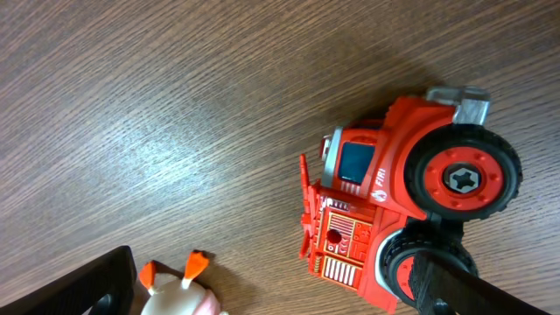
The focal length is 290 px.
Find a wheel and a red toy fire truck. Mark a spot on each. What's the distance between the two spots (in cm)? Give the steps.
Wheel: pixel (464, 178), depth ~ 9.3 cm
Red toy fire truck: pixel (423, 171), depth ~ 9.9 cm
Offset in the image plane ~ 1.1 cm
Depth offset = 9.9 - 9.3 = 0.6 cm
Straight-line distance = sqrt(offset in the image plane**2 + depth offset**2) = sqrt(1.1**2 + 0.6**2) = 1.3 cm
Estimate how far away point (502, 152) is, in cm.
8.8
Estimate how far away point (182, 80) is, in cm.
17.5
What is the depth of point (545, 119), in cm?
13.7
